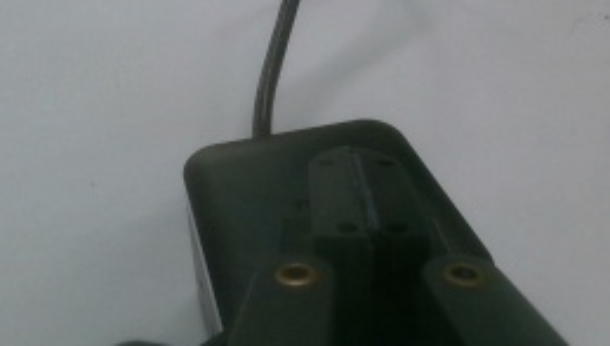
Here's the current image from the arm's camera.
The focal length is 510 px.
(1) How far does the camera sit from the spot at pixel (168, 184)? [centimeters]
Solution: 19.6 cm.
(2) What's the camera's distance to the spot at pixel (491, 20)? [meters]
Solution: 0.308 m.
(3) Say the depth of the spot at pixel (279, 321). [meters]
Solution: 0.063 m.
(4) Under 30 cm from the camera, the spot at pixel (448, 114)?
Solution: Yes.
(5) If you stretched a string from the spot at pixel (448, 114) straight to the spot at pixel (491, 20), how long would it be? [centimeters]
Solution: 10.5 cm.
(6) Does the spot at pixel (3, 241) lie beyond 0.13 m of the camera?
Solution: Yes.
